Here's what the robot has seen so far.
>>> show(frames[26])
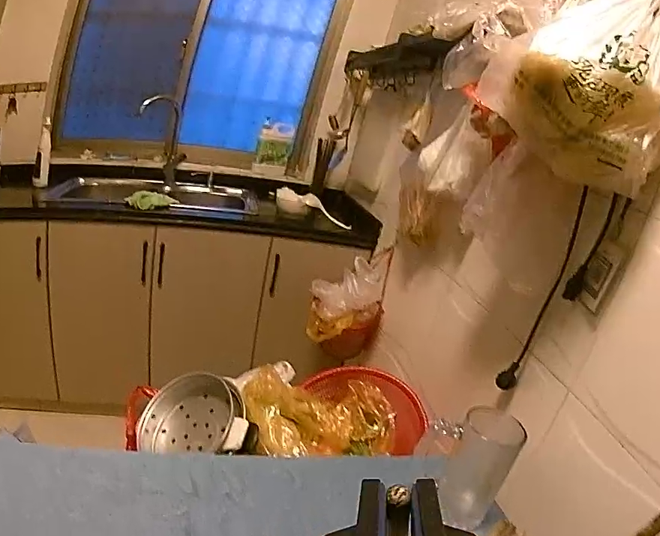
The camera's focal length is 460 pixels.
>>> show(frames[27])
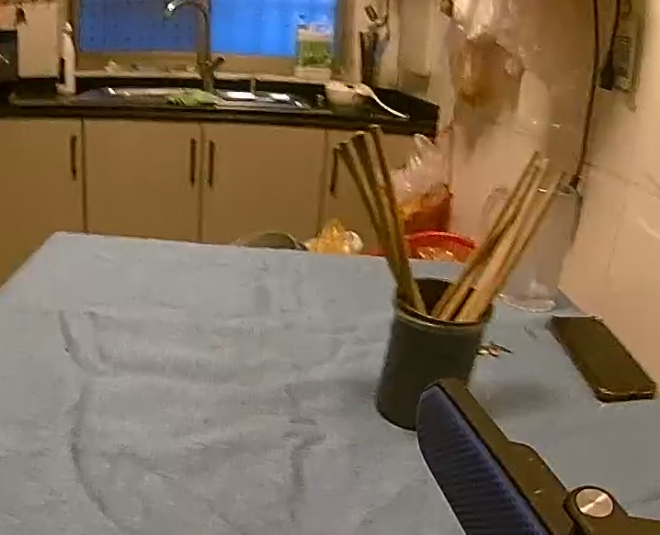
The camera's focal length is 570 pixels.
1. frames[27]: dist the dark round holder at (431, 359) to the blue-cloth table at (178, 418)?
0.19 meters
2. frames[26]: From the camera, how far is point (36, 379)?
1.39 meters
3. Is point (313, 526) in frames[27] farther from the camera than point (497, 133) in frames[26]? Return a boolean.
false
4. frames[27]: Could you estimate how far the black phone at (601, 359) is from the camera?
0.55 meters
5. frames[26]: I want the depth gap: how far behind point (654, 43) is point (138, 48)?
1.25 meters
